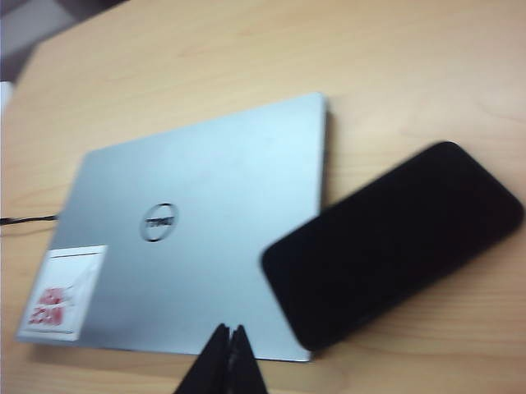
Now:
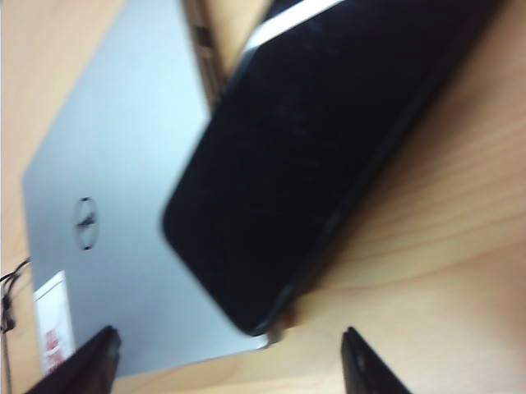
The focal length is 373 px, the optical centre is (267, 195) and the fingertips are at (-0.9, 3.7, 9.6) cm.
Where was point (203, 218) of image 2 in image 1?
[298, 266]
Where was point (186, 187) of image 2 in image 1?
[293, 242]
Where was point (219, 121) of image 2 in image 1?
[329, 216]
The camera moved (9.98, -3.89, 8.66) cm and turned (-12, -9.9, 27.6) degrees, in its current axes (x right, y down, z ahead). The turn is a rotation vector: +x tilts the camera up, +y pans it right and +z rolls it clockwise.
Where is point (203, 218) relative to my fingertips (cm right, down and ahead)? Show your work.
Same point in image 1: (298, 266)
Lens distortion: small
Corrected for the turn = (298, 266) rotated by (12, 9.9, -27.6) degrees = (373, 152)
Shift in x = 373 - 203 = 170 px
Pixels from centre = 373 - 267 = 106 px
Depth = (focal length * move right - pixels from centre * move ahead) / shift = (373 * 9.98 - 106 * 8.66) / 170 = (3722.54 - 917.96) / 170 = 2804.58 / 170 = 16.5 cm
Right of the camera = (x - centre x) * depth / focal length = (203 - 267) * 16.5 / 373 = -2.8 cm
Down from the camera = (y - centre y) * depth / focal length = (218 - 195) * 16.5 / 373 = 1.0 cm
Offset = (right, down, depth) - fingertips = (-2.8, 1.0, 16.5) - (-0.9, 3.7, 9.6) = (-1.9, -2.7, 6.9) cm
Is that point where the fingertips would close? no
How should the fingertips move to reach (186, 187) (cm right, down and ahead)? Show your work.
Same point in image 1: (293, 242)
Lens distortion: small
Corrected for the turn = (293, 242) rotated by (12, 9.9, -27.6) degrees = (358, 133)
Shift in x = 358 - 186 = 172 px
Pixels from centre = 358 - 267 = 91 px
Depth = (focal length * move right - pixels from centre * move ahead) / shift = (373 * 9.98 - 91 * 8.66) / 172 = (3722.54 - 788.06) / 172 = 2934.48 / 172 = 17.1 cm
Right of the camera = (x - centre x) * depth / focal length = (186 - 267) * 17.1 / 373 = -3.7 cm
Down from the camera = (y - centre y) * depth / focal length = (187 - 195) * 17.1 / 373 = -0.4 cm
Offset = (right, down, depth) - fingertips = (-3.7, -0.4, 17.1) - (-0.9, 3.7, 9.6) = (-2.8, -4.1, 7.5) cm
Is that point where the fingertips would close? no
